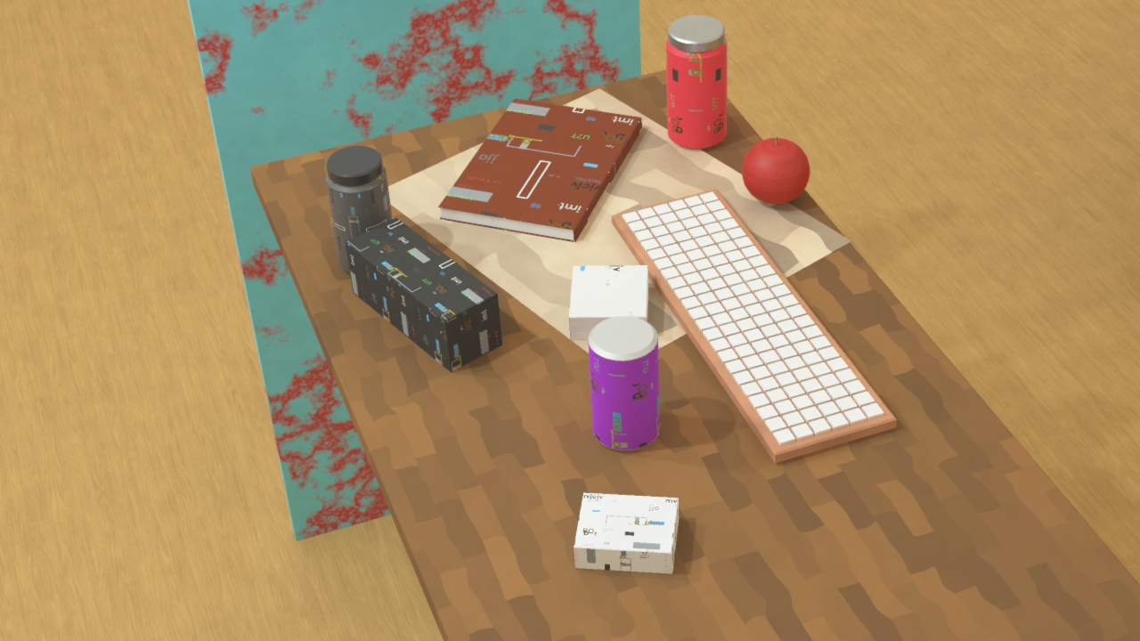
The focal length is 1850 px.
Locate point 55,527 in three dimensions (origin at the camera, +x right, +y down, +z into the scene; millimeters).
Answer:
(-828, 334, 2977)

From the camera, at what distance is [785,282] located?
1.973 metres

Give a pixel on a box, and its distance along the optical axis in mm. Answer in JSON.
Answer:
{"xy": [627, 533], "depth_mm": 1672}

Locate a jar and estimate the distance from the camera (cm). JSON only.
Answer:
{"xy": [696, 82], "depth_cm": 214.4}

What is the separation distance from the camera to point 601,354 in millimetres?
1730

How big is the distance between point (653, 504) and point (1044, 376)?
1.625 meters

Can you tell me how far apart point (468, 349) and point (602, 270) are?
0.585ft

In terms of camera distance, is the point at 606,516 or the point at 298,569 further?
the point at 298,569

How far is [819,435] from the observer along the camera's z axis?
5.845 ft

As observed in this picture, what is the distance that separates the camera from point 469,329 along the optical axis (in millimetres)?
1893

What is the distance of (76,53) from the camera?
4.180 m

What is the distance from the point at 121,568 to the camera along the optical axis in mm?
2897

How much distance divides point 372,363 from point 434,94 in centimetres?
70.6

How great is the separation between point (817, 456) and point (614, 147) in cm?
56.0

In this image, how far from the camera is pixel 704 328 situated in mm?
1915

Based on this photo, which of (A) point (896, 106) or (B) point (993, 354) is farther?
(A) point (896, 106)

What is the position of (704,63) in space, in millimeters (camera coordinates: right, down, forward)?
(154, -296, 2129)

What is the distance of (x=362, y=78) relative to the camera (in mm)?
2480

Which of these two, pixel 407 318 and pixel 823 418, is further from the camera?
pixel 407 318
